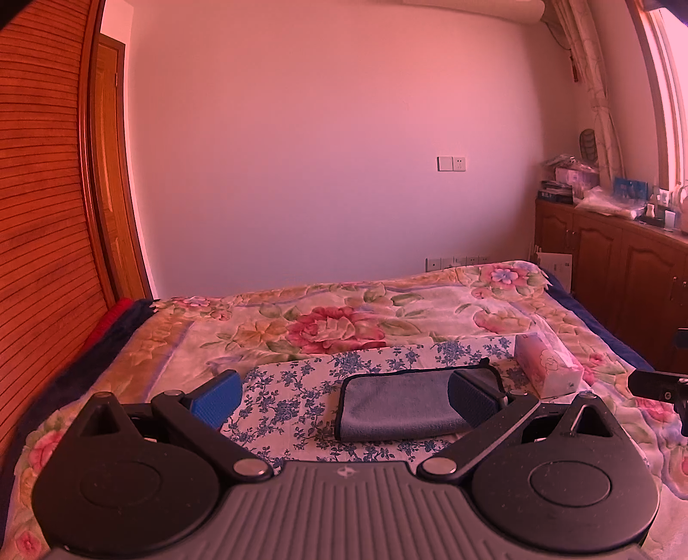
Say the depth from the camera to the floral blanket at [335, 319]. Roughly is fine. ~3 feet.
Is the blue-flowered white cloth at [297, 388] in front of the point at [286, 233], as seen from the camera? Yes.
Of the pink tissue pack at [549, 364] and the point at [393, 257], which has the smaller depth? The pink tissue pack at [549, 364].
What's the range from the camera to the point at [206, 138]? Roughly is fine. ~5 feet.
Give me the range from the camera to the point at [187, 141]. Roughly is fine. ~5 feet.
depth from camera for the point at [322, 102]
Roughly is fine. ~5 feet.
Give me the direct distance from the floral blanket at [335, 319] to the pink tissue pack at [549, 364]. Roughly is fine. ~2 feet.
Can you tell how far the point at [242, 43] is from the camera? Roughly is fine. ~4 feet.
